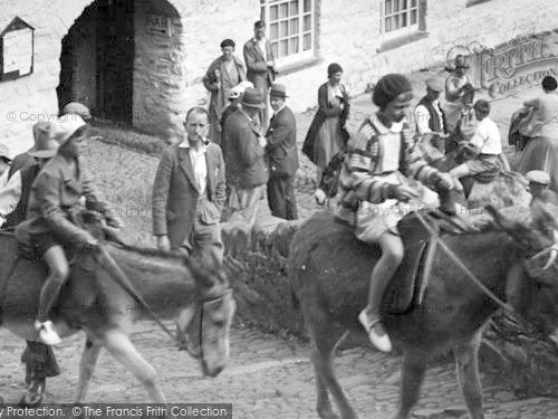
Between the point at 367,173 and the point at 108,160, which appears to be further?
the point at 108,160

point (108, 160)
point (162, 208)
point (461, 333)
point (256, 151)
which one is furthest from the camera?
point (108, 160)

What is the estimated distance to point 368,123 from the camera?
425 inches

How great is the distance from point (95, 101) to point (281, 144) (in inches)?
209

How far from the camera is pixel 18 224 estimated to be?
1200 centimetres

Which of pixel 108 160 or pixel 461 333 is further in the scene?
pixel 108 160

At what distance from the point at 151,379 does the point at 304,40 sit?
40.1 feet

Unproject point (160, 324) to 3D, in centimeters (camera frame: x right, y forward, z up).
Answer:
(-86, 1112, -83)

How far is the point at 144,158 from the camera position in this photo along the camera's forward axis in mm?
19515

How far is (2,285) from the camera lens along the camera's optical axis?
11.4 meters

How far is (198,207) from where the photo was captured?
44.0ft

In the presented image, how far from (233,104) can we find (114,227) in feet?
15.5

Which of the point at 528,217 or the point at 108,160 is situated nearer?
the point at 528,217

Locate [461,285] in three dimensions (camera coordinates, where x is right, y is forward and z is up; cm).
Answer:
(123, 1036, -51)

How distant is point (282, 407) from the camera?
11.8 metres

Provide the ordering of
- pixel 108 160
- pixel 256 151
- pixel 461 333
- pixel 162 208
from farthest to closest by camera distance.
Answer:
pixel 108 160, pixel 256 151, pixel 162 208, pixel 461 333

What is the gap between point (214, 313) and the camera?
11.0 m

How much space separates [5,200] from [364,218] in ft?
9.45

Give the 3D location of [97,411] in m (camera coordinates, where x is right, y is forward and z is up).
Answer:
(-1.37, 11.63, -1.53)

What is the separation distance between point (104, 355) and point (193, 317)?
239 centimetres

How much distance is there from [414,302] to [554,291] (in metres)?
1.09

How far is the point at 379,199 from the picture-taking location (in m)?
10.6

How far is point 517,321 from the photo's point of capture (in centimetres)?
1106
